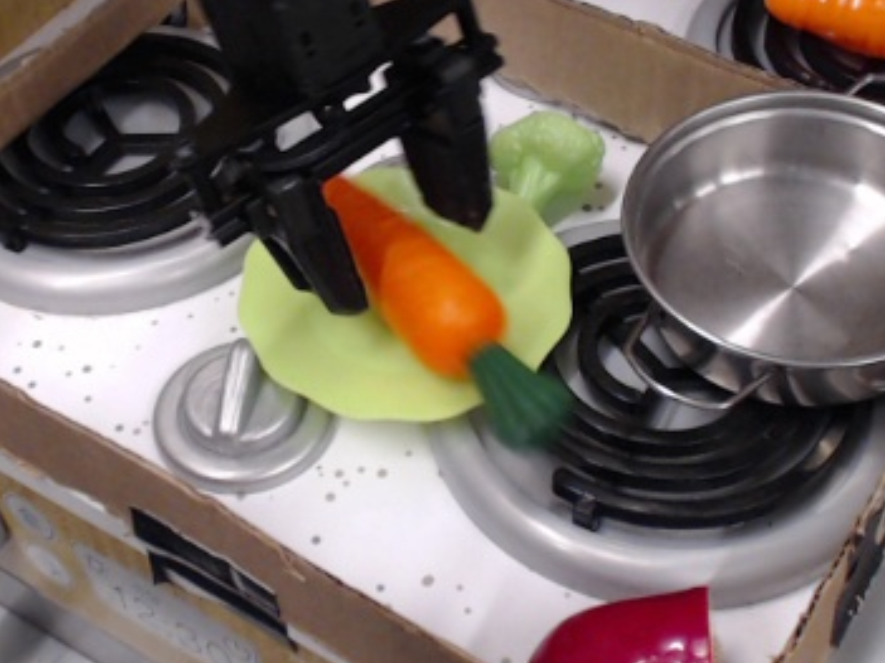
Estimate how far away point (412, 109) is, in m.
0.421
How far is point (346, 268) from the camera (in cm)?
41.5
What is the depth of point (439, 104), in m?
0.414
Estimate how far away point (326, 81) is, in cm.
39.5
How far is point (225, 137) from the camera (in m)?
0.390
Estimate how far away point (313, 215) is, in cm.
40.3
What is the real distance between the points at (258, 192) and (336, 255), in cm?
2.8
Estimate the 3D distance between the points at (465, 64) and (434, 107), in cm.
1.4
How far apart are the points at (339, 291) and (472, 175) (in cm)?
5.0
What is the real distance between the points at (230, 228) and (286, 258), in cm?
3.4
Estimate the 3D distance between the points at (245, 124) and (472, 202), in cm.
7.5
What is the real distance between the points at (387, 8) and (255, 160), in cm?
6.0
